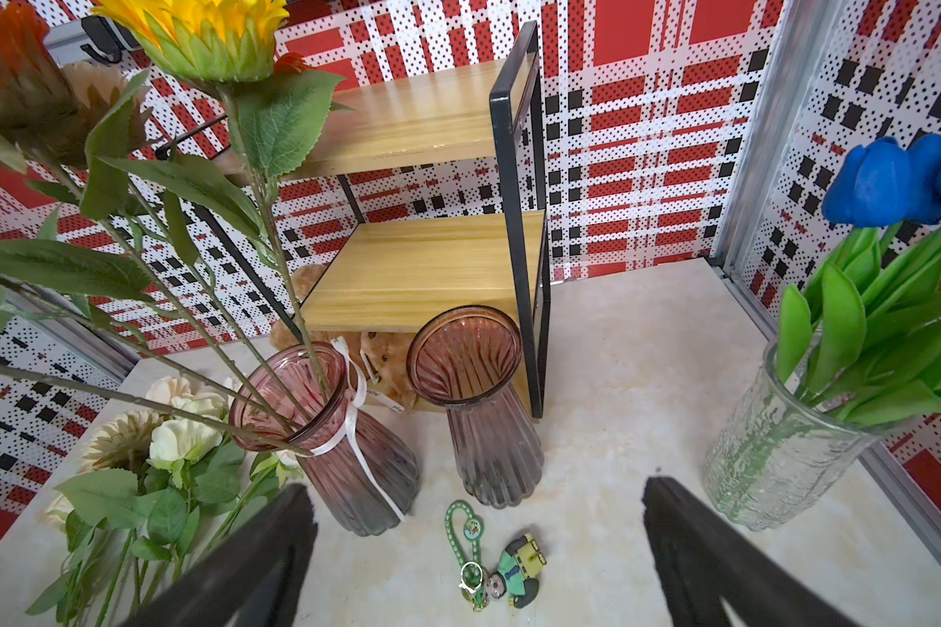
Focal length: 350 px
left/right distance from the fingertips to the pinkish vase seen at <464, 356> Maybe 1.3 cm to the left.
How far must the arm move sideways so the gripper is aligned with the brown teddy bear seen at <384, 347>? Approximately 12.4 cm to the left.
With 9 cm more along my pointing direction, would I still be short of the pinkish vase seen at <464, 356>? yes
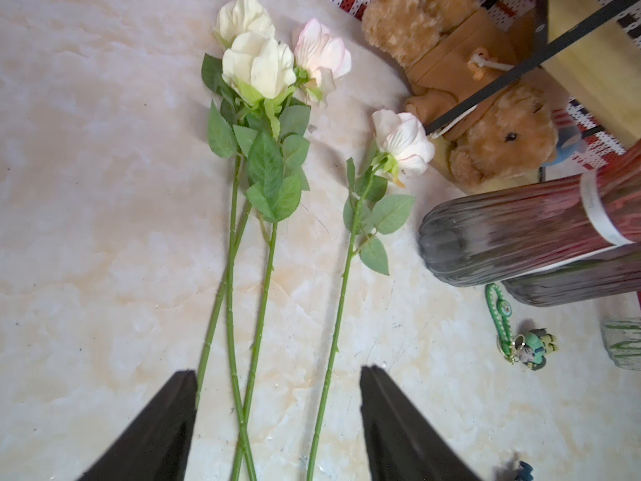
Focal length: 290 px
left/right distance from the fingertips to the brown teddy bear Maybe 18.9 cm to the right.
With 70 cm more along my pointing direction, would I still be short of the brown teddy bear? no
